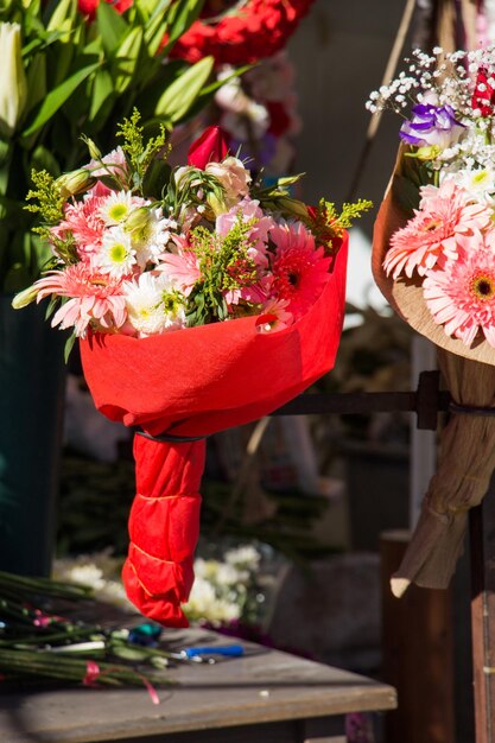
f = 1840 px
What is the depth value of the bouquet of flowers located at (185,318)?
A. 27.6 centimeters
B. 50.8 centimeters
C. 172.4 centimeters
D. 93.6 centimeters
C
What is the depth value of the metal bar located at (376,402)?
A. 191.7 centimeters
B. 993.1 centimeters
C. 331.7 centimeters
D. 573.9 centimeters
A
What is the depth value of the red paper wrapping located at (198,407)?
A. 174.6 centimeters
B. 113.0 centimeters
A
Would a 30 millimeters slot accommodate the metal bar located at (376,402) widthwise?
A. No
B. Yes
B
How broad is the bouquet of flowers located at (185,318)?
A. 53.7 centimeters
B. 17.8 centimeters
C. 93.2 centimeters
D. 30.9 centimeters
D
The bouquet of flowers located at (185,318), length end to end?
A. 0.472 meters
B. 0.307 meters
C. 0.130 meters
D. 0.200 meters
A
